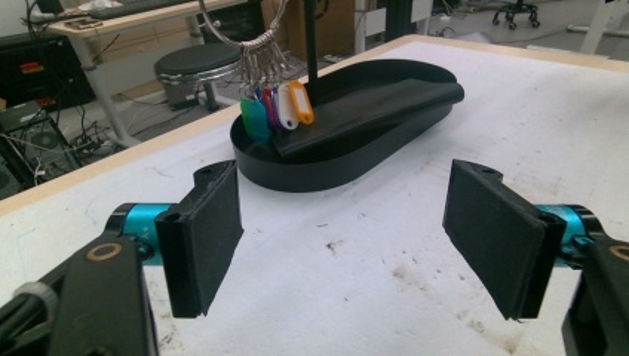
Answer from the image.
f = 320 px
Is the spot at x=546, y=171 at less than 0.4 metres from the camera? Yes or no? yes
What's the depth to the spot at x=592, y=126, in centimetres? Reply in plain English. The spot at x=592, y=126 lies at roughly 33.1 centimetres from the camera.
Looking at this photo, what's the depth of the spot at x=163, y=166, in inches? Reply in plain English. The spot at x=163, y=166 lies at roughly 13.4 inches from the camera.
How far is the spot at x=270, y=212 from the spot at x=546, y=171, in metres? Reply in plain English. The vector from the spot at x=270, y=212 to the spot at x=546, y=171 has a length of 0.242 metres.
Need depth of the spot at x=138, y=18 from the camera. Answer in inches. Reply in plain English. Relative to the camera, the spot at x=138, y=18 sits at a depth of 46.4 inches.
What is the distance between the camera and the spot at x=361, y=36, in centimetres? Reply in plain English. Looking through the camera, the spot at x=361, y=36 is about 216.9 centimetres away.
